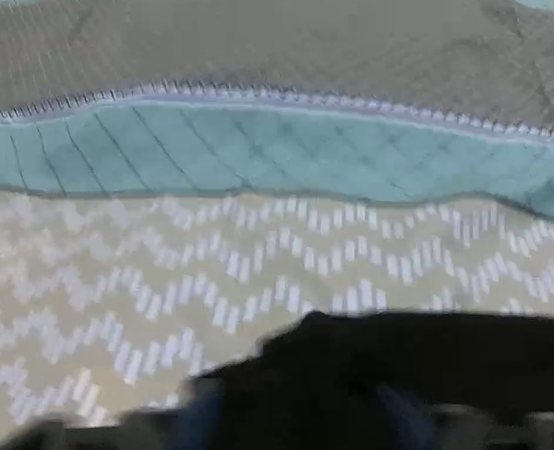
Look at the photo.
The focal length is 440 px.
Is pixel (425, 206) at a shallower depth than pixel (165, 354)? Reply YES or NO.
NO
Checking: how far is pixel (375, 49) from my camera right now? (in meters) Digits only.
0.342
Guess how far pixel (422, 69) is from the lens. (in meters) Digits only.
0.327
How far off is pixel (17, 103) from whoever took this picture? (in meters) Digits only.
0.357
